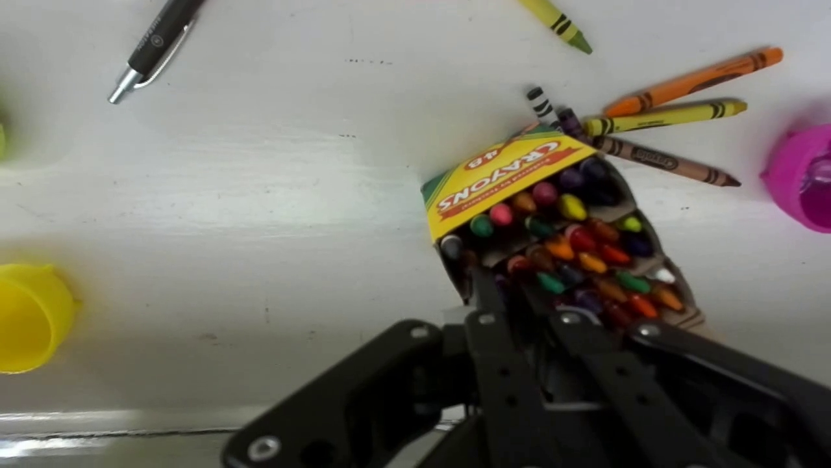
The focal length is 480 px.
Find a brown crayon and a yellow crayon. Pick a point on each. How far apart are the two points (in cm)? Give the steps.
Brown crayon: at (685, 168), depth ~ 26.5 cm
Yellow crayon: at (696, 112), depth ~ 25.3 cm
Offset in the image plane ~ 2.8 cm
Depth offset = 26.5 - 25.3 = 1.2 cm
Total distance = sqrt(offset in the image plane**2 + depth offset**2) = sqrt(2.8**2 + 1.2**2) = 3.0 cm
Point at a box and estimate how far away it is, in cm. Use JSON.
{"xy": [526, 160], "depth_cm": 20.3}
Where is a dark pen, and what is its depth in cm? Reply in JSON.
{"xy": [165, 34], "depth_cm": 22.7}
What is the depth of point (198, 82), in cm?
24.3
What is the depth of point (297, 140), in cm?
25.6
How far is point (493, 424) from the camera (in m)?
0.082
